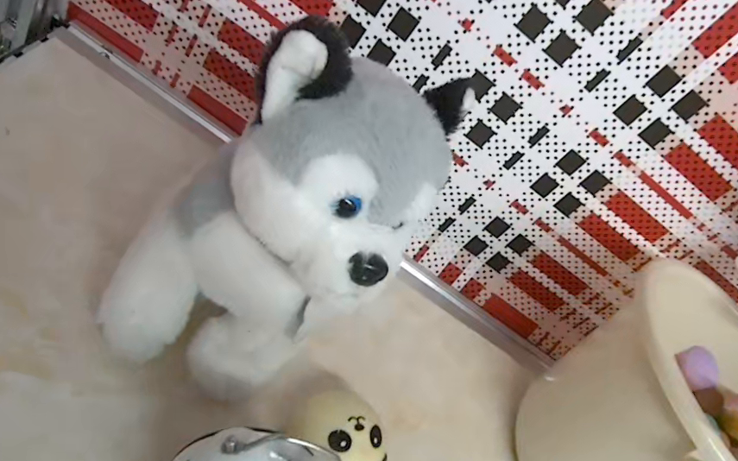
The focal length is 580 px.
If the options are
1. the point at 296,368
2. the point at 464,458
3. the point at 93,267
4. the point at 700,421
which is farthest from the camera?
the point at 464,458

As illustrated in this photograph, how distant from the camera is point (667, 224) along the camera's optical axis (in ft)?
1.731

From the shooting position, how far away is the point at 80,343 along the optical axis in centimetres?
35.9

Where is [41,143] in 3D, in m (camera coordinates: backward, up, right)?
(-0.420, 0.056, -0.221)

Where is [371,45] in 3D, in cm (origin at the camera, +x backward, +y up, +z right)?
(-48.8, 14.6, 0.5)

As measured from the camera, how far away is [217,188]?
32.5 centimetres

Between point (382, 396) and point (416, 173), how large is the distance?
23.3 cm

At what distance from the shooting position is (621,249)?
55.9cm

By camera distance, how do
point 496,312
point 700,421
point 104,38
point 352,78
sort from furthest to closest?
1. point 496,312
2. point 104,38
3. point 700,421
4. point 352,78

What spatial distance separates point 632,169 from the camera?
502 millimetres

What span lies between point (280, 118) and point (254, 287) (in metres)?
0.097

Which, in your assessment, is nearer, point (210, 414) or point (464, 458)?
point (210, 414)

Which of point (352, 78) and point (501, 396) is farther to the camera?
point (501, 396)

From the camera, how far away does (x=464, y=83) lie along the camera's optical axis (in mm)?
305

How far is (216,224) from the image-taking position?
0.323m

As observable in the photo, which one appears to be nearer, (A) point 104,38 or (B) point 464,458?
(B) point 464,458

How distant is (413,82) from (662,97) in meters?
0.207

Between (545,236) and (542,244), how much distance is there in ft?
0.034

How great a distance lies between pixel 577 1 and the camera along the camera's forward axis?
1.399 ft

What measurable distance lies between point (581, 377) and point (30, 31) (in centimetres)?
51.4

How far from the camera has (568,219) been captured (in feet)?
1.810

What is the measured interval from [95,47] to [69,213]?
193 millimetres

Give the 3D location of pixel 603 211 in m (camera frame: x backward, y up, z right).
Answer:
(-0.537, 0.017, 0.226)
